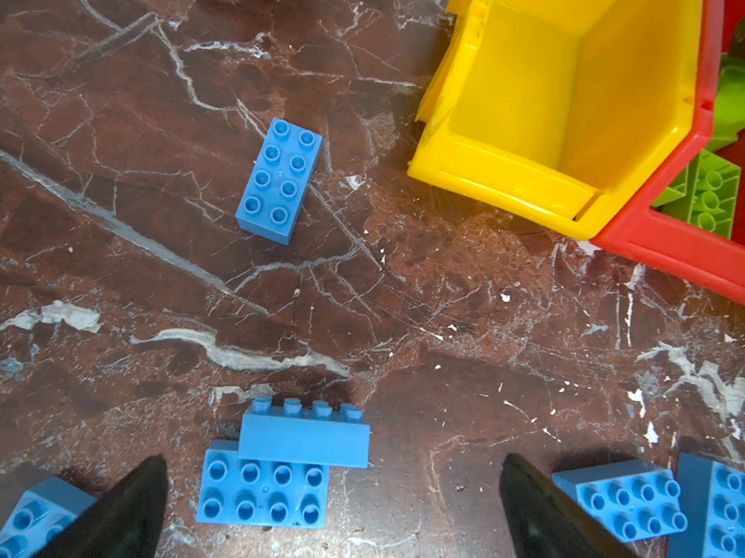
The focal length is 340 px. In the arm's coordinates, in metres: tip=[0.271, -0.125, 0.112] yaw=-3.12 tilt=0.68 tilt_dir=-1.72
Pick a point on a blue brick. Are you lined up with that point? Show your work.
Blue brick: at (292, 434)
Where the gripper would land if it went straight down: (308, 426)
Gap right in the picture ~ -0.007 m
Gap up in the picture ~ -0.003 m
Picture right, in the arm's axes = (cos(yaw), sin(yaw)) = (cos(-3.12), sin(-3.12)) = (-1.000, -0.022)
Picture up, in the arm's axes = (-sin(yaw), cos(yaw)) = (0.022, -1.000)
Move = gap right * picture right + gap up * picture up = -0.007 * (-1.000, -0.022) + (-0.003) * (0.022, -1.000) = (0.007, 0.003) m
Goal = tip + move = (0.271, -0.125) + (0.007, 0.003) = (0.278, -0.122) m
Distance to move = sqrt(0.007**2 + 0.003**2) = 0.008 m
Lined up (within 0.02 m)? 0.008 < 0.02, so yes
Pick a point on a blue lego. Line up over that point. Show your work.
Blue lego: at (269, 207)
Where the gripper would land if it went straight down: (308, 426)
Gap right in the picture ~ -0.023 m
Gap up in the picture ~ 0.112 m
Picture right, in the arm's axes = (cos(yaw), sin(yaw)) = (cos(-3.12), sin(-3.12)) = (-1.000, -0.022)
Picture up, in the arm's axes = (-sin(yaw), cos(yaw)) = (0.022, -1.000)
Move = gap right * picture right + gap up * picture up = -0.023 * (-1.000, -0.022) + 0.112 * (0.022, -1.000) = (0.025, -0.111) m
Goal = tip + move = (0.271, -0.125) + (0.025, -0.111) = (0.296, -0.236) m
Distance to move = sqrt(0.025**2 + (-0.111)**2) = 0.114 m
Lined up before the move (within 0.02 m)? 0.114 >= 0.02, so no
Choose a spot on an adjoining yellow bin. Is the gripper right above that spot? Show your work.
Adjoining yellow bin: at (556, 109)
Where the gripper would land if it went straight down: (308, 426)
Gap right in the picture ~ 0.184 m
Gap up in the picture ~ 0.199 m
Picture right, in the arm's axes = (cos(yaw), sin(yaw)) = (cos(-3.12), sin(-3.12)) = (-1.000, -0.022)
Picture up, in the arm's axes = (-sin(yaw), cos(yaw)) = (0.022, -1.000)
Move = gap right * picture right + gap up * picture up = 0.184 * (-1.000, -0.022) + 0.199 * (0.022, -1.000) = (-0.180, -0.203) m
Goal = tip + move = (0.271, -0.125) + (-0.180, -0.203) = (0.091, -0.328) m
Distance to move = sqrt((-0.180)**2 + (-0.203)**2) = 0.271 m
Lined up (within 0.02 m)? 0.271 >= 0.02, so no
